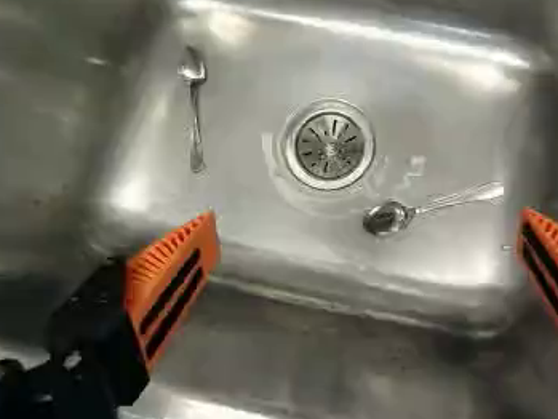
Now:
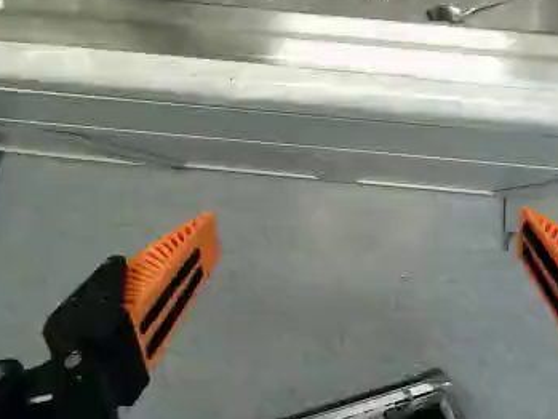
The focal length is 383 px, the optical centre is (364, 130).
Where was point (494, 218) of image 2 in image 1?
hidden
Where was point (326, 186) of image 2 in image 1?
hidden
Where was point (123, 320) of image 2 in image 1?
on the gripper
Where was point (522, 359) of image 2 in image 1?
out of view
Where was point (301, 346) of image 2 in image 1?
out of view
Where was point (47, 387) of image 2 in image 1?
on the gripper
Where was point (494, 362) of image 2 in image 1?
out of view
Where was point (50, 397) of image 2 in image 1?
on the gripper
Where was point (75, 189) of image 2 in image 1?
hidden
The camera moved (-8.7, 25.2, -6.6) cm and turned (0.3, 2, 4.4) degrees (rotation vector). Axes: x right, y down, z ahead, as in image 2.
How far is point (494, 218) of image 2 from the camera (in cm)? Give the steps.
Same point in image 1: hidden, so can't triangulate
Estimated depth ≈ 111.5 cm
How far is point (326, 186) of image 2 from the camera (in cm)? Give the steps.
Same point in image 1: hidden, so can't triangulate
Estimated depth ≈ 114.1 cm
